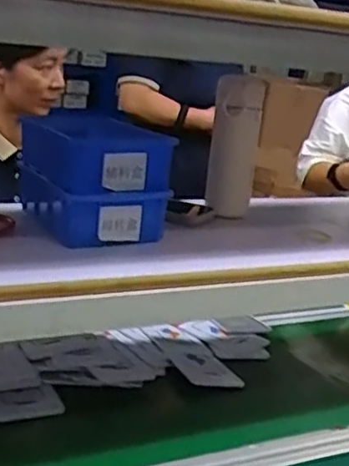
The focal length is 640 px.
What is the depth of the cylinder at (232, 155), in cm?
88.0
